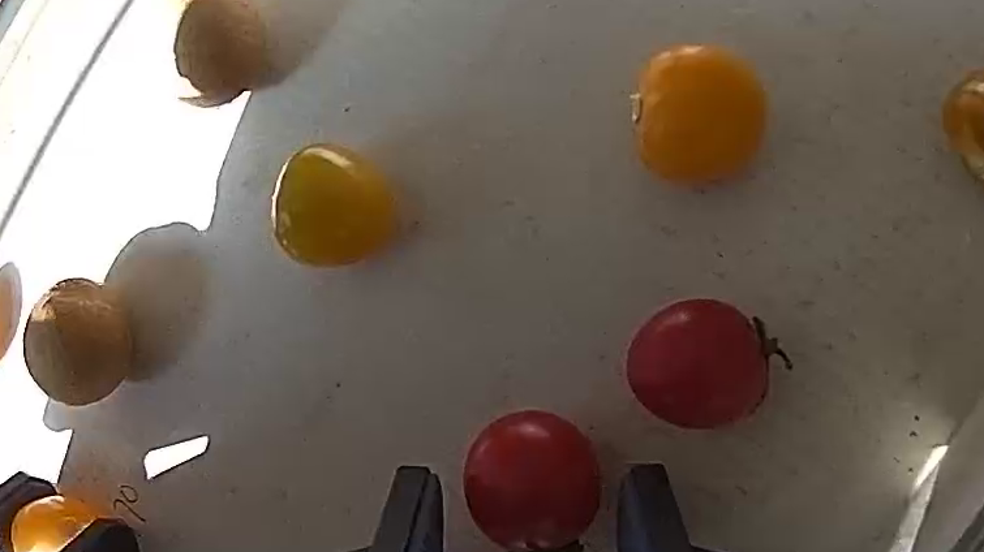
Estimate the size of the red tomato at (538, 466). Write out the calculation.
Actual size ≈ 2.3 cm
Edges: (506, 550), (558, 416)
Size in pixels = sqrt((558 - 506)^2 + (550 - 416)^2) = 144 px
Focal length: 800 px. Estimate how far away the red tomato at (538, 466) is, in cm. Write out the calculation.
Depth = focal length * actual size / size in pixels = 800 * 2.3 / 144 = 12.8 cm
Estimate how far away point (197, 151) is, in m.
0.162
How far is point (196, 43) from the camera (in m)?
0.141
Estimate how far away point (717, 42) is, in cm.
13.2
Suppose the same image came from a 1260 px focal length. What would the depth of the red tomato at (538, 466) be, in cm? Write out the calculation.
Depth = focal length * actual size / size in pixels = 1260 * 2.3 / 144 = 20.1 cm
